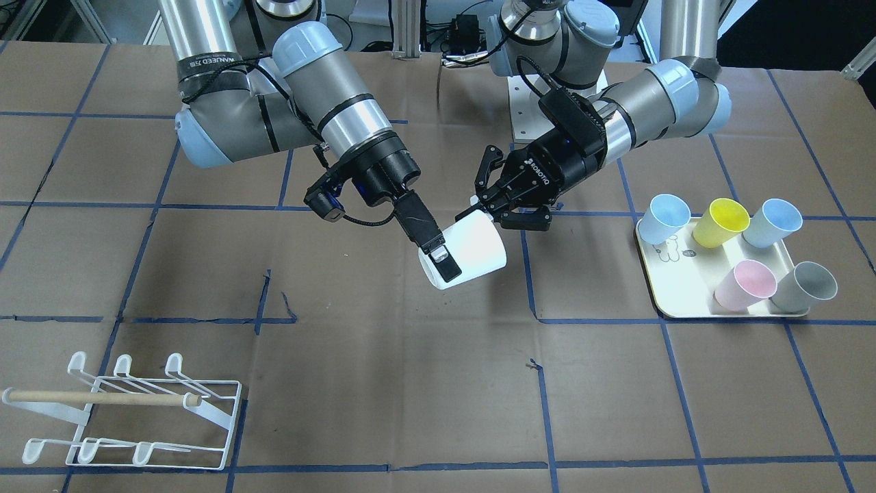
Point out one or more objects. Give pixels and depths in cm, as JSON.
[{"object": "aluminium frame post", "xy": [406, 13], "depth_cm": 109.1}, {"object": "white wire cup rack", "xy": [198, 436], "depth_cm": 74.1}]
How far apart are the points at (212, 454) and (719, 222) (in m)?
0.972
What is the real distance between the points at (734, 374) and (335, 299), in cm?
71.7
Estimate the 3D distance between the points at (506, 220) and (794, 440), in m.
0.650
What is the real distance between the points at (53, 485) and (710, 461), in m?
0.998
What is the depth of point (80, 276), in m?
0.866
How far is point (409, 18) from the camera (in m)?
1.101
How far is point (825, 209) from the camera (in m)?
1.031
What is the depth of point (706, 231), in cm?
92.3
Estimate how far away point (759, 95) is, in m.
1.205
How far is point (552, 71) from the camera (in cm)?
98.8
